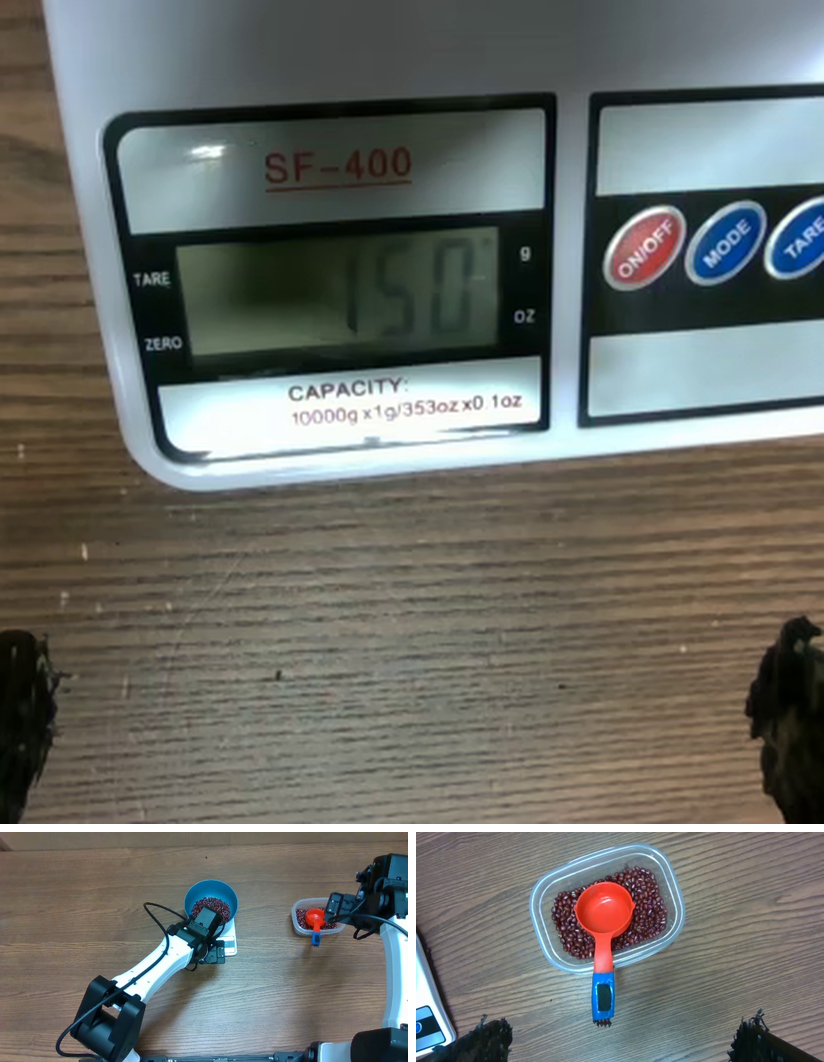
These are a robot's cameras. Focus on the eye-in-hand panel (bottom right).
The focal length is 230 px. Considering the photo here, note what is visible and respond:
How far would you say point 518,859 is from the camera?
12.71 inches

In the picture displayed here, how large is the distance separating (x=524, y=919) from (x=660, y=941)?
0.196m

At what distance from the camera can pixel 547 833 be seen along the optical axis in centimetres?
32.0

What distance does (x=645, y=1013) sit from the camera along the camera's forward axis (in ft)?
1.039

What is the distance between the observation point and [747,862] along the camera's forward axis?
30.7 centimetres

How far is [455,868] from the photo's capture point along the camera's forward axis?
328 millimetres

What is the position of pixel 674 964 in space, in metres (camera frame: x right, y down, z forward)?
(0.075, 0.024, 0.314)

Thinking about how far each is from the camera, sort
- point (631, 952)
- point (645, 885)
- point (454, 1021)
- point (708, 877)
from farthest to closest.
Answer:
point (454, 1021) > point (708, 877) > point (645, 885) > point (631, 952)

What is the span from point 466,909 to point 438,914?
0.041 metres

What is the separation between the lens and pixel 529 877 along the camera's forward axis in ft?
1.058

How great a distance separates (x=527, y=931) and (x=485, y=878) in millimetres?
96

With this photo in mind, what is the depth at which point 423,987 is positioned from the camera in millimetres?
309

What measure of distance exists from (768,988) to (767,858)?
0.176 m

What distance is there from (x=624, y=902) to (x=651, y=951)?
68 mm

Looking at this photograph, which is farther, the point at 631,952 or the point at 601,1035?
the point at 601,1035

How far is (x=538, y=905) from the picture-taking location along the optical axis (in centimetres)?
24.9

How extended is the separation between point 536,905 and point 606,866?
3.43 inches

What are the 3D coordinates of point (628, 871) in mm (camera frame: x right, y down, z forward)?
(11, -91, 276)

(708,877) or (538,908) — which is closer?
(538,908)

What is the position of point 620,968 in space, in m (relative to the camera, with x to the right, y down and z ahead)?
(0.001, 0.029, 0.317)

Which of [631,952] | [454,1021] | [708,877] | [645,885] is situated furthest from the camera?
[454,1021]

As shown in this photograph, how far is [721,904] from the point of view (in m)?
0.309

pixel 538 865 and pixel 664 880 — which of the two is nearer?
pixel 664 880
